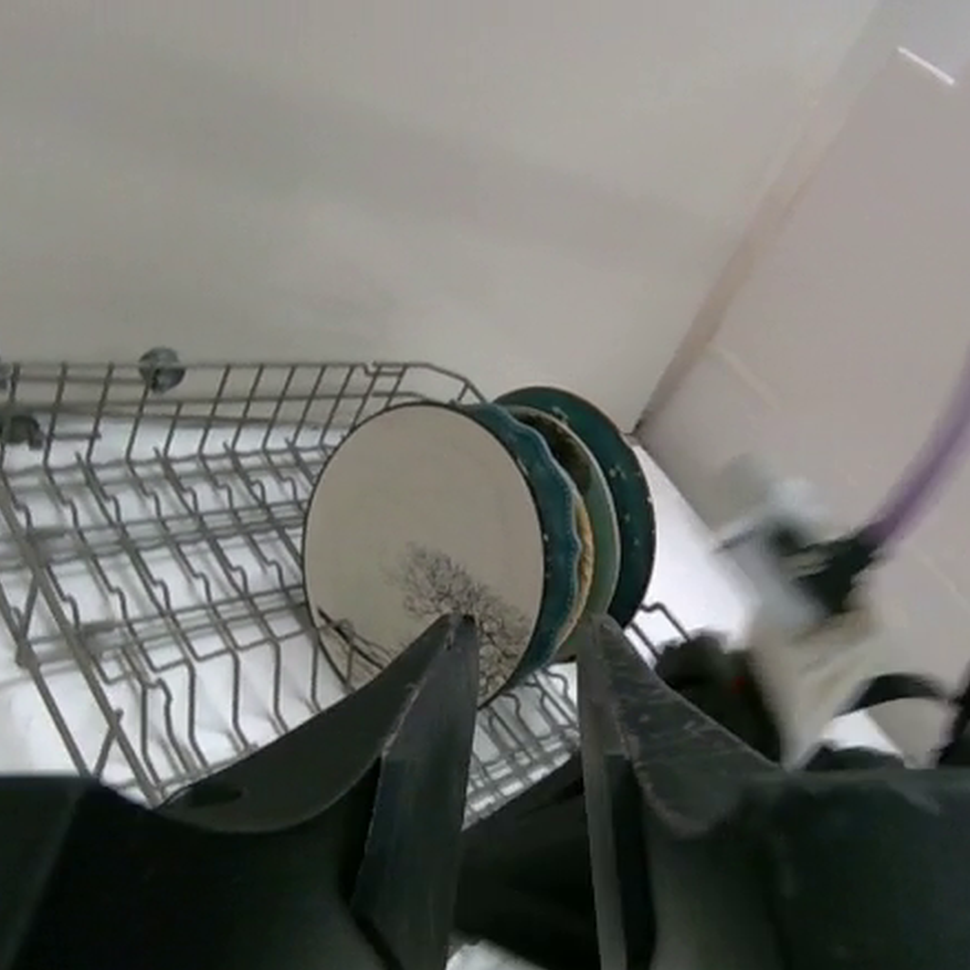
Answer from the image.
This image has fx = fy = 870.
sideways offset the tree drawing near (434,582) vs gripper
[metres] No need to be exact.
left 0.07 m

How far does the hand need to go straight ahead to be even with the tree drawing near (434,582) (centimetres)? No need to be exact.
26 cm

